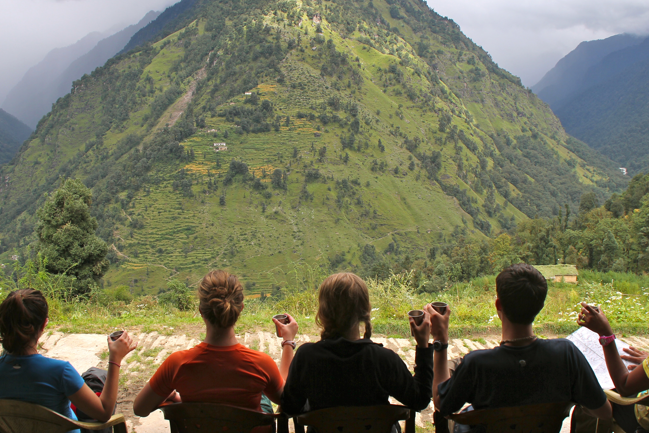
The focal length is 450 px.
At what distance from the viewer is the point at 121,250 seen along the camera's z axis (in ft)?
207

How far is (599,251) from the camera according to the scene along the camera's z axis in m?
31.6

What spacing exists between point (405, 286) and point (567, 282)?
5.75 meters

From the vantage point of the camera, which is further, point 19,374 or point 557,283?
point 557,283

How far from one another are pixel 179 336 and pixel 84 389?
10.7 ft

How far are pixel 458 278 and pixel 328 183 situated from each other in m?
43.2

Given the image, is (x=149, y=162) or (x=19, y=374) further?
(x=149, y=162)

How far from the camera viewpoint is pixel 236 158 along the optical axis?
8068cm

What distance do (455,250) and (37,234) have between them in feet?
147

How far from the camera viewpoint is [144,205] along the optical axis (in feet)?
236

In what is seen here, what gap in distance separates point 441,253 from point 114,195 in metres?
53.1

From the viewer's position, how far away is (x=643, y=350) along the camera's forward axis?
4725 millimetres

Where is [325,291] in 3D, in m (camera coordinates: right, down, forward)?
(0.01, 0.32, 1.90)

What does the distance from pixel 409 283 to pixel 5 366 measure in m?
7.15

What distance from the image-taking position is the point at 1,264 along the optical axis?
8614 millimetres

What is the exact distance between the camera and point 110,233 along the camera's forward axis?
65433 millimetres

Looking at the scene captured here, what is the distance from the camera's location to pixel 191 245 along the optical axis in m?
64.2

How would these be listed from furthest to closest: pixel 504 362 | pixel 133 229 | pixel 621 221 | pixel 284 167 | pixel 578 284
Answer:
1. pixel 284 167
2. pixel 133 229
3. pixel 621 221
4. pixel 578 284
5. pixel 504 362

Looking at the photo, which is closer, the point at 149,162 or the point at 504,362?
the point at 504,362

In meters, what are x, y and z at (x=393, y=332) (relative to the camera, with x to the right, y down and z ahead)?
(0.88, 1.48, 5.61)

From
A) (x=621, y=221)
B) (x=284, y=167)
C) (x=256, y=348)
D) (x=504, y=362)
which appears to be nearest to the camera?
(x=504, y=362)

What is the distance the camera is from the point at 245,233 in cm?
6677

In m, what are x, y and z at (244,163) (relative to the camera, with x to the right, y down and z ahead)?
(-13.85, -9.07, 77.66)
